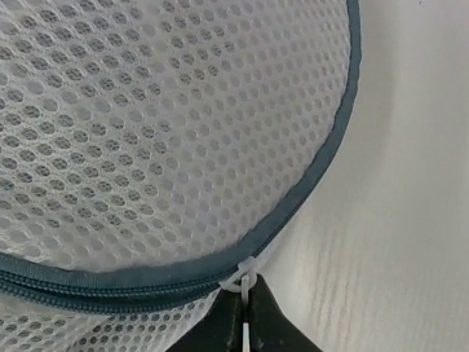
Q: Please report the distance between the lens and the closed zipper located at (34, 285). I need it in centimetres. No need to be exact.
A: 11cm
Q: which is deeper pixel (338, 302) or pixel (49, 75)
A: pixel (338, 302)
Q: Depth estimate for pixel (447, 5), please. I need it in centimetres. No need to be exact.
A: 23cm
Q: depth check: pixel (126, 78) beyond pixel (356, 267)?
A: no
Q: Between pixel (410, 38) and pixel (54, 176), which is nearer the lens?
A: pixel (54, 176)
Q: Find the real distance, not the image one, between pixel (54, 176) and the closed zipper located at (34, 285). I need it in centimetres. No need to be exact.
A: 2cm
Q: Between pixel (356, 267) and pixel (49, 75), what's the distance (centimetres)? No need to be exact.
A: 16cm
